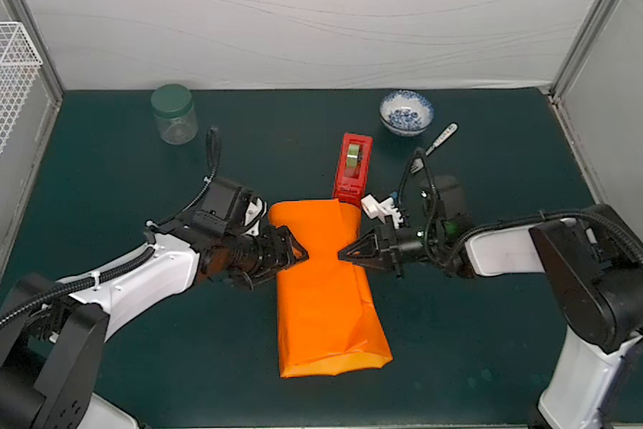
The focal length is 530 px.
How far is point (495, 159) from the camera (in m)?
1.121
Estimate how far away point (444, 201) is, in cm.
79.8
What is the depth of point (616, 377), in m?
0.578
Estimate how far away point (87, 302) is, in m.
0.477
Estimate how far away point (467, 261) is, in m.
0.743
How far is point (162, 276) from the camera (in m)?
0.579
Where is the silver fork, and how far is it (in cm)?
(416, 165), 111.5 cm
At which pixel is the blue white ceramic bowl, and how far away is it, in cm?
(405, 115), 118.6 cm
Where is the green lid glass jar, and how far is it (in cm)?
(172, 107), 107.8 cm
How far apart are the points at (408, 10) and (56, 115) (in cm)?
82.4
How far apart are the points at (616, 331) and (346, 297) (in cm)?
41.4
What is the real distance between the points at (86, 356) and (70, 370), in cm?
1.6
